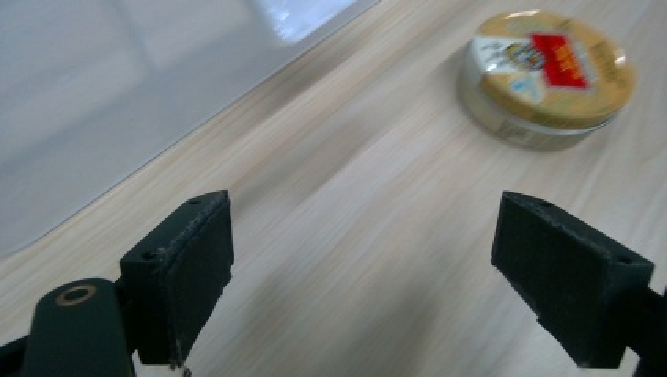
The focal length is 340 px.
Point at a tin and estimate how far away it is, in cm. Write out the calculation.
Location: (548, 77)
Edge pixels: (470, 44), (614, 116)
Size in pixels = sqrt((614 - 470)^2 + (116 - 44)^2) = 161 px
Actual size ≈ 6.5 cm
Distance = focal length * actual size / size in pixels = 340 * 6.5 / 161 = 13.7 cm
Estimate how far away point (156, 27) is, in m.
0.19
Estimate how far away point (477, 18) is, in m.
0.20
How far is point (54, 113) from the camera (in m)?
0.16
